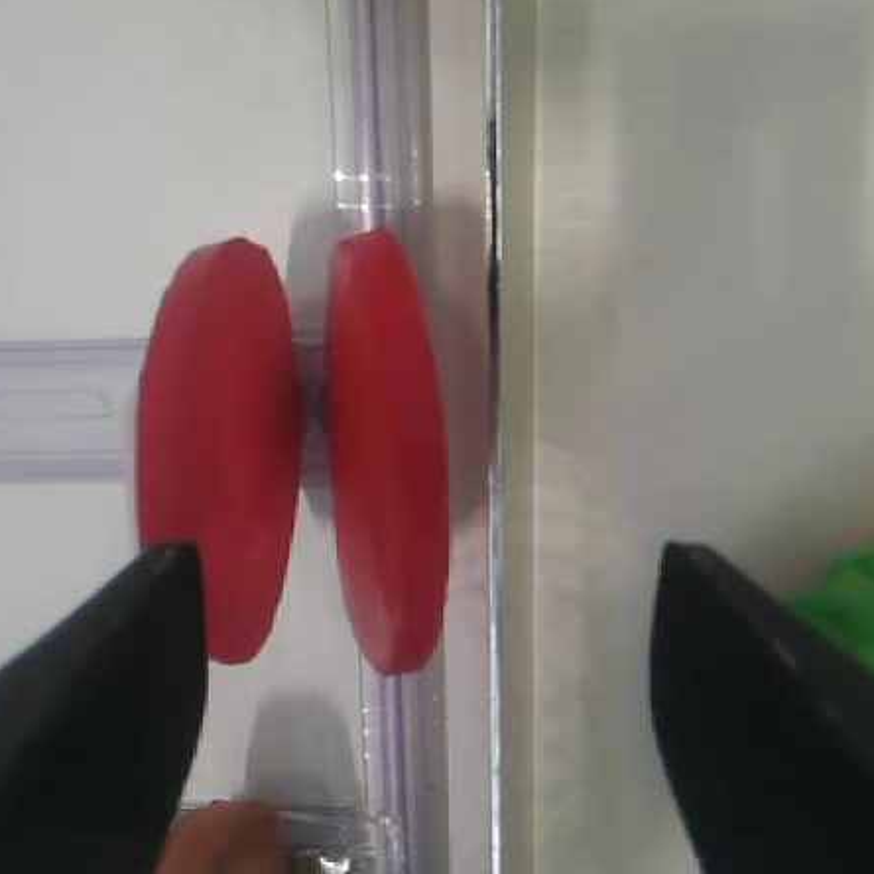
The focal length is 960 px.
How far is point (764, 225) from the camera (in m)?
0.212
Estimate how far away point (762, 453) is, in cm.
22.2
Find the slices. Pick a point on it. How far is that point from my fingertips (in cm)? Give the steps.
Where the fingertips would meet: pixel (427, 579), depth ≈ 12.1 cm
Slices: pixel (388, 445), depth ≈ 15.3 cm
Ahead = object depth - fingertip depth = 15.3 - 12.1 = 3.2 cm
Right of the fingertips ≈ -0.6 cm
Down from the fingertips ≈ -1.4 cm
Total distance = √(ahead² + right² + down²) = √(3.2² + (-0.6)² + (-1.4)²) = 3.5 cm
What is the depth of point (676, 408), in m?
0.222
